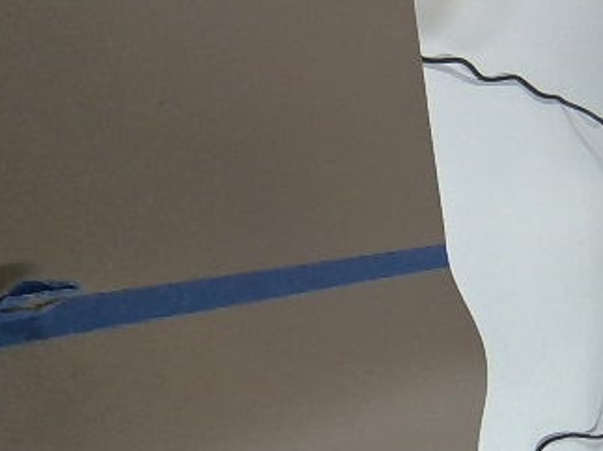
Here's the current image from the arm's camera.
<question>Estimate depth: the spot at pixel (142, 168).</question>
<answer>0.260 m</answer>
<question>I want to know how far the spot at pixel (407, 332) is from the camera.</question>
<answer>0.346 m</answer>
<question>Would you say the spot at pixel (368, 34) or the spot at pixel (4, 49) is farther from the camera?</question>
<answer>The spot at pixel (368, 34)</answer>
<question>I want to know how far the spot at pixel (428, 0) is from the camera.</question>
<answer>0.602 m</answer>
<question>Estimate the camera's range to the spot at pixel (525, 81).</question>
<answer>0.696 m</answer>
